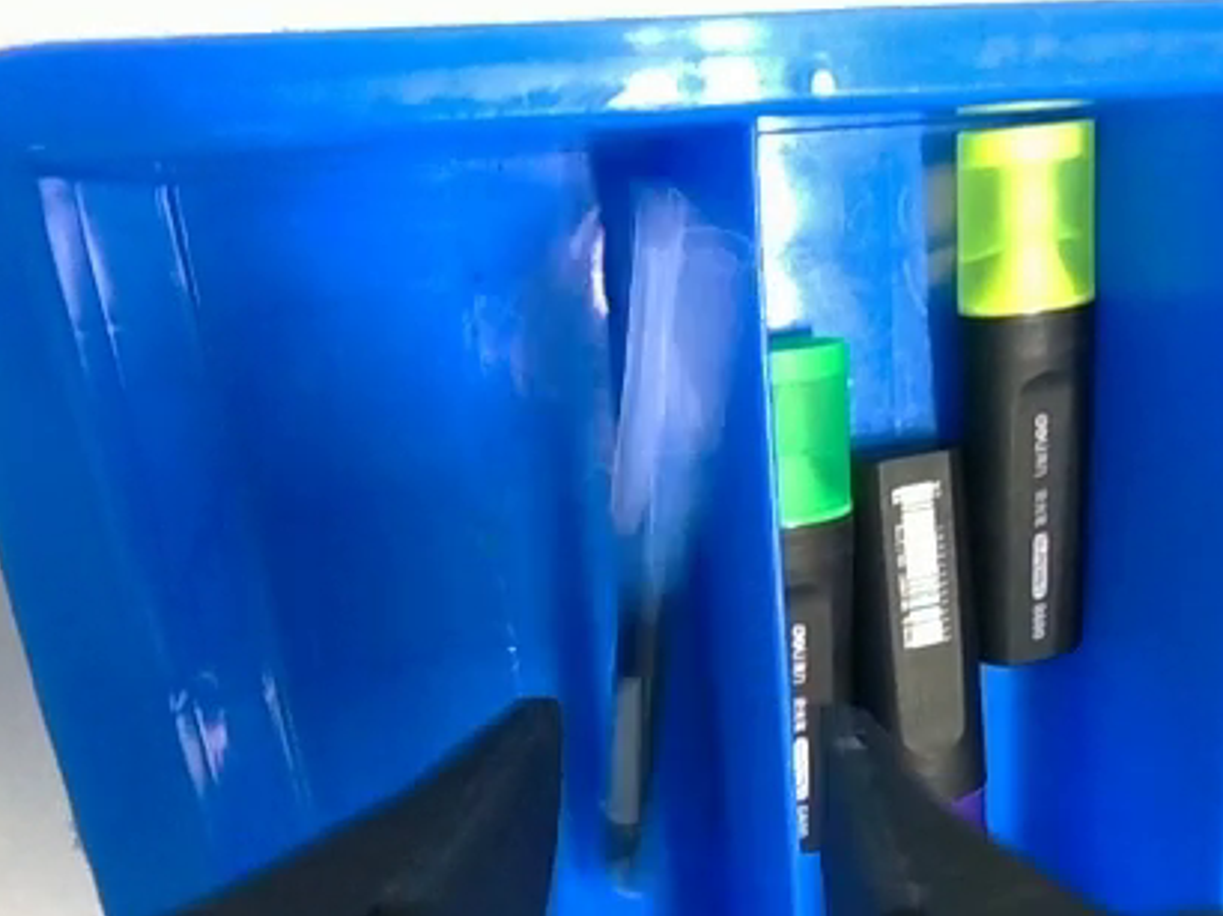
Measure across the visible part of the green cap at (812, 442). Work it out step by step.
Actual span ≈ 3.3 cm
Opposite edges: (807, 334), (816, 522)
Apparent span = sqrt((816 - 807)^2 + (522 - 334)^2) = 188 px
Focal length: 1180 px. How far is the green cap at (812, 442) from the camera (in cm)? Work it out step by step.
Depth = focal length * actual span / apparent span = 1180 * 3.3 / 188 = 20.7 cm
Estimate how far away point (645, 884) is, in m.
0.248
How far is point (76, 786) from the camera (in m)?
0.133
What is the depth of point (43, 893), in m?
0.217
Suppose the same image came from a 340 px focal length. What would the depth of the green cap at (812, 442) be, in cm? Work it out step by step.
Depth = focal length * actual span / apparent span = 340 * 3.3 / 188 = 6.0 cm
